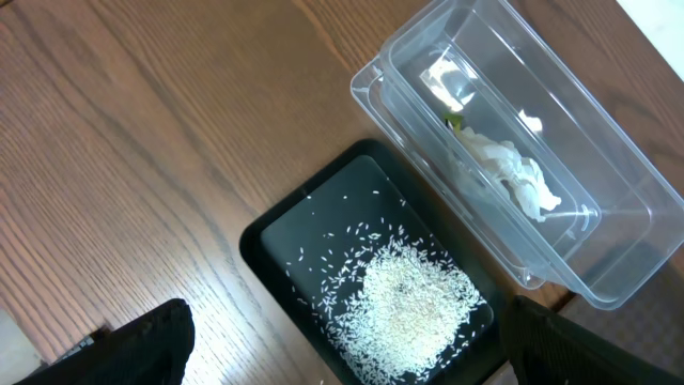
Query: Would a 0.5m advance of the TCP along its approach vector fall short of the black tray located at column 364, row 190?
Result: no
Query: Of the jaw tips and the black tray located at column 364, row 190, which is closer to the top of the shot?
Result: the black tray located at column 364, row 190
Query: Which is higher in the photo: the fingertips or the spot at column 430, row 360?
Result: the fingertips
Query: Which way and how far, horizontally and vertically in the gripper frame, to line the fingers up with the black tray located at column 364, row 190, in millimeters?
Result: 23mm to the right, 102mm down
